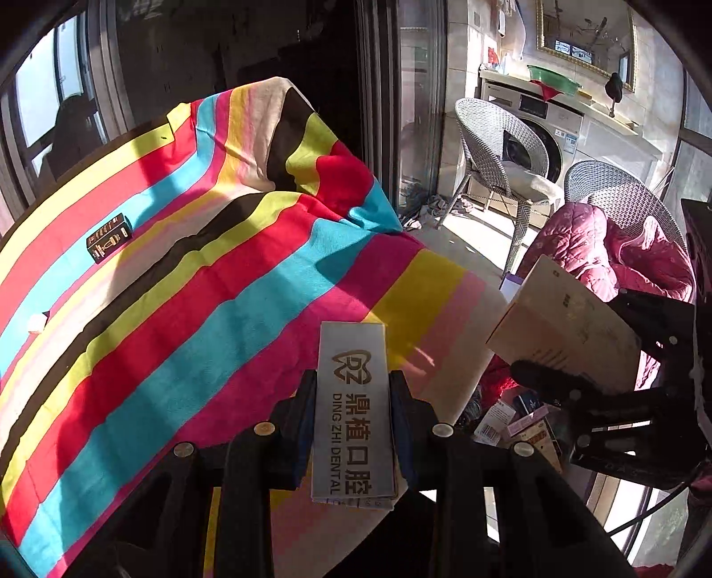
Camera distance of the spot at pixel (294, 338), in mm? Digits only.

189

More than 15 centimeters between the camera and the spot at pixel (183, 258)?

yes

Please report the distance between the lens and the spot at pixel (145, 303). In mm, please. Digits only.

221

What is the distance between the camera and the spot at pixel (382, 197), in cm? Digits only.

25.9

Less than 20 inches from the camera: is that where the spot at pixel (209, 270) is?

yes

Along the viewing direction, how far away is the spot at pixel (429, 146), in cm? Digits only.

131.7

